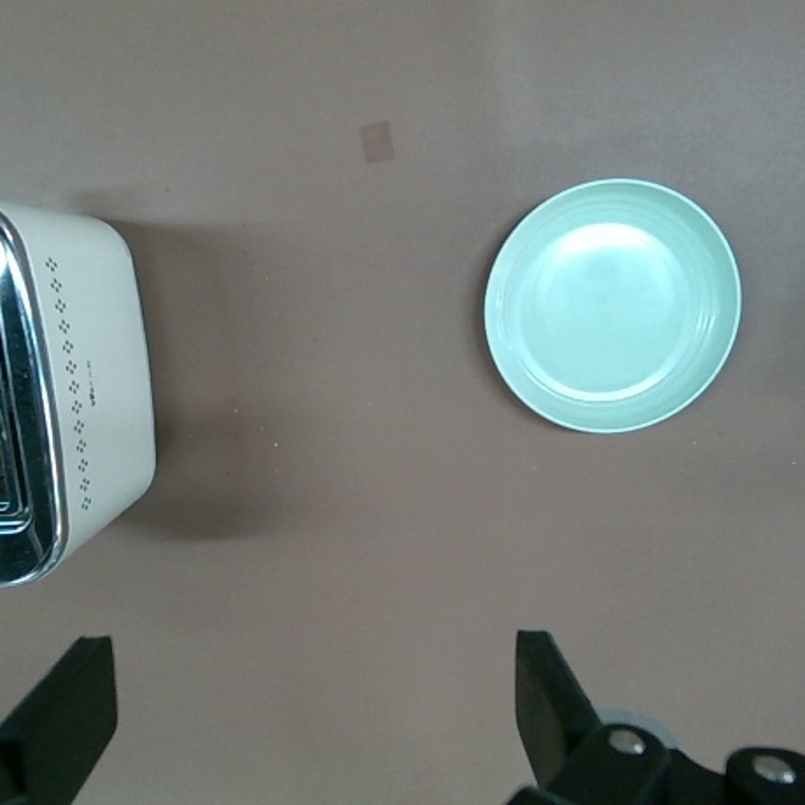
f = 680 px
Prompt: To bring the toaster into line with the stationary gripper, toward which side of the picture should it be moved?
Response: right

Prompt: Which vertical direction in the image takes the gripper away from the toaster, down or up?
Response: down

